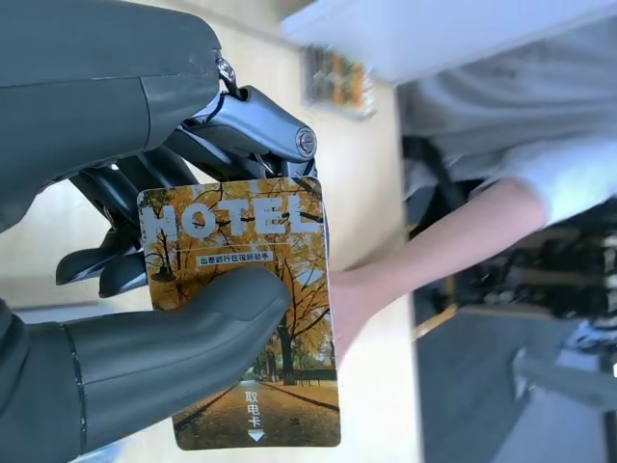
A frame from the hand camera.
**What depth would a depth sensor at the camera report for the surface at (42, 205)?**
approximately 218 mm

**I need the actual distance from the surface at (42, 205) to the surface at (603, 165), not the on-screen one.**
approximately 550 mm

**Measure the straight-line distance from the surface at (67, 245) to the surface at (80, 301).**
approximately 33 mm

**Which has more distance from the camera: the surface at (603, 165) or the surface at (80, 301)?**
the surface at (603, 165)

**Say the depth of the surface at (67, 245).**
approximately 226 mm

